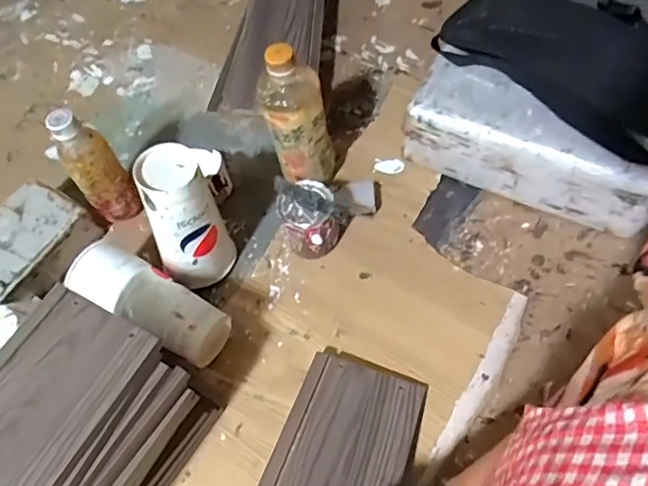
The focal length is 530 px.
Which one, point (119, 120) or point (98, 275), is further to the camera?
point (119, 120)

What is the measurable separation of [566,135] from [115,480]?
550 mm

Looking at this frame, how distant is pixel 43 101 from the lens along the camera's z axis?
815mm

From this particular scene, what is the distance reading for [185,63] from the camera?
33.40 inches

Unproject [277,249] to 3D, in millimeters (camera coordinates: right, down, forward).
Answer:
(-58, 8, 659)

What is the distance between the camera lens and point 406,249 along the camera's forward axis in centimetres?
64.2

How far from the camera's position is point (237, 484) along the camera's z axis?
517 mm

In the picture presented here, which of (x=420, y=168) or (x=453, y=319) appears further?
(x=420, y=168)

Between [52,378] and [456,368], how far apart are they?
375 mm

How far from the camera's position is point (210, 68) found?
835 millimetres

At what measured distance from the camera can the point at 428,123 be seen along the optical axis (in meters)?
0.63

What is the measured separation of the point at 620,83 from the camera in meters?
0.55

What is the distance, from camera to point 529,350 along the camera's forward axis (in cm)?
55.0

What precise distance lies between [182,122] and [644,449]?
728mm

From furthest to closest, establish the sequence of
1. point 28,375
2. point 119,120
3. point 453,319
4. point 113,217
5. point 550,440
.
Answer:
point 119,120, point 113,217, point 453,319, point 28,375, point 550,440

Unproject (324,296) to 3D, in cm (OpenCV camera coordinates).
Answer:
(0.1, 6.2, 61.7)

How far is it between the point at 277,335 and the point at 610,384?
0.40 meters

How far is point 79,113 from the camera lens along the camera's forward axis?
81.7cm

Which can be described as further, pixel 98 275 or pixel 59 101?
pixel 59 101

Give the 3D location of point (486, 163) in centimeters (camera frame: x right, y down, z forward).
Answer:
(19.2, -9.3, 62.5)

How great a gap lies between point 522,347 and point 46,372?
446mm

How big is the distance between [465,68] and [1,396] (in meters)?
0.58

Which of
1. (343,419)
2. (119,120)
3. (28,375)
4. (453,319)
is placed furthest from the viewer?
(119,120)
